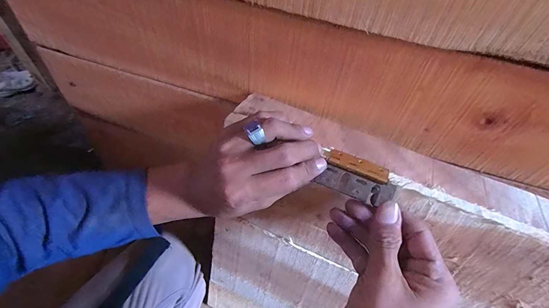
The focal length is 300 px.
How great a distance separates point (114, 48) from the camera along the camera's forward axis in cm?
34.4

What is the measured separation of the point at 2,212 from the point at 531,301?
474 millimetres

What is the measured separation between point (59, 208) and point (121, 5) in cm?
20.6

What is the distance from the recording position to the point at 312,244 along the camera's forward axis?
329 millimetres

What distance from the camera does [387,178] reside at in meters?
0.246

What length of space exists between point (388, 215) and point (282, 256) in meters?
0.175

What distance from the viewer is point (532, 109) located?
0.249m

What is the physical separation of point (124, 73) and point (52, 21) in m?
0.090

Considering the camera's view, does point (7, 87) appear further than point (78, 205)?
Yes

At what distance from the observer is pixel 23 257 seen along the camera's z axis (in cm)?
28.0

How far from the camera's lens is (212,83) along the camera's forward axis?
13.01 inches

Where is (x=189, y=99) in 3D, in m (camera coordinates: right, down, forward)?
(-0.102, -0.065, 0.357)

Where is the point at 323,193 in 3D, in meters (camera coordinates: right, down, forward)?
(0.046, 0.038, 0.282)

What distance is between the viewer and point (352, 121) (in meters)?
0.313

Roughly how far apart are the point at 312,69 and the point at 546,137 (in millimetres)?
216

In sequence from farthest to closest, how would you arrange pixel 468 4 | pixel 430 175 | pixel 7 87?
1. pixel 7 87
2. pixel 430 175
3. pixel 468 4

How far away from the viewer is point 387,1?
0.703 feet

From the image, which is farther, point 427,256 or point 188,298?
point 188,298

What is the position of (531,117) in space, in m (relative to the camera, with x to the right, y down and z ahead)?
(0.219, -0.031, 0.254)

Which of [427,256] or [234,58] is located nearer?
[427,256]

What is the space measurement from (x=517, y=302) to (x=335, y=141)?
0.211 metres

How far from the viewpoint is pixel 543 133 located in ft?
0.865

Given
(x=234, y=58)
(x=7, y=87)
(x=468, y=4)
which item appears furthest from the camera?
(x=7, y=87)
